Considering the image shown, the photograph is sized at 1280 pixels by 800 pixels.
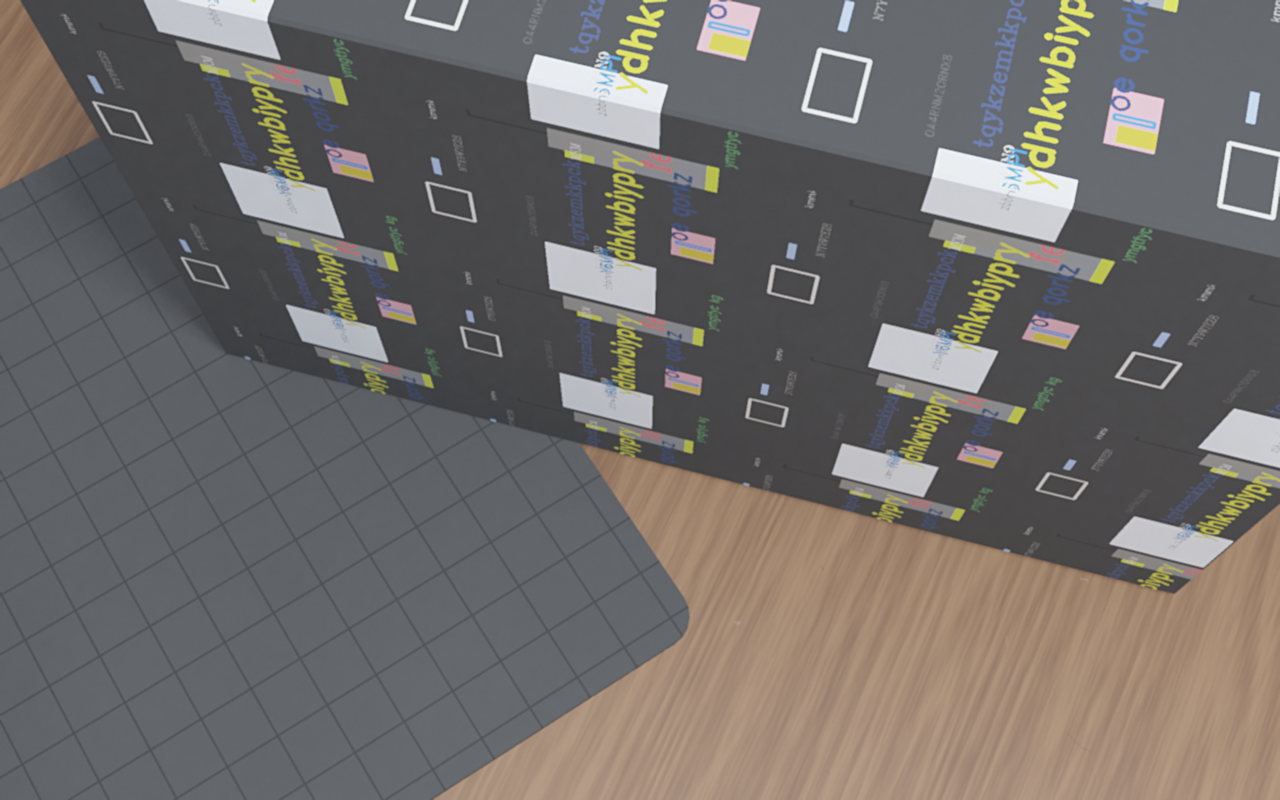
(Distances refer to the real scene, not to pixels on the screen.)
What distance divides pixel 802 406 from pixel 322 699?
161mm

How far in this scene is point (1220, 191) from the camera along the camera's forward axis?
1.000ft

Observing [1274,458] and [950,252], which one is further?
[1274,458]

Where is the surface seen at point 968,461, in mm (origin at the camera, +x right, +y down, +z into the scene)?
(84, 16, 429)

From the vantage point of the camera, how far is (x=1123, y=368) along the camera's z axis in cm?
35.7

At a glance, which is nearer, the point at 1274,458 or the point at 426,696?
the point at 1274,458

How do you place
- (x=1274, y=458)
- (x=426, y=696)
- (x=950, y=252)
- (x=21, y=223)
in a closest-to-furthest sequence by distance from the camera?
1. (x=950, y=252)
2. (x=1274, y=458)
3. (x=426, y=696)
4. (x=21, y=223)

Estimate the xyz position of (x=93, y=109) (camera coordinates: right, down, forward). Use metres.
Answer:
(-0.122, -0.065, 0.374)

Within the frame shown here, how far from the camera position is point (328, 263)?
0.420 m

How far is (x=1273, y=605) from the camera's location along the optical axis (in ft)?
1.579

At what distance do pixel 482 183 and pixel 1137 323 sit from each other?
0.456ft

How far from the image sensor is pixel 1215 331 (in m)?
0.332

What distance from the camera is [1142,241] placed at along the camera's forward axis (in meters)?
0.308

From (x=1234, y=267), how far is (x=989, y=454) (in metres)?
0.121

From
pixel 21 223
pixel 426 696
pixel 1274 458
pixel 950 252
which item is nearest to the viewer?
pixel 950 252

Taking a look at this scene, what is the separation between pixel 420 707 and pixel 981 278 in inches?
8.47

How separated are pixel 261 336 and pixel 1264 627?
0.301m

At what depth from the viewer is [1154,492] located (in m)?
0.415

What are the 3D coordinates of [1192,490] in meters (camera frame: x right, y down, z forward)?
(0.135, 0.022, 0.408)

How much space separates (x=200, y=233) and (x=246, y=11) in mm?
116

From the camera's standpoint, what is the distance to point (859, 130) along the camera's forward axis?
309mm

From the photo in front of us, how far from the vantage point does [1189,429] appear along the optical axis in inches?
14.82

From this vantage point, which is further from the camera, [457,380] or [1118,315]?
[457,380]
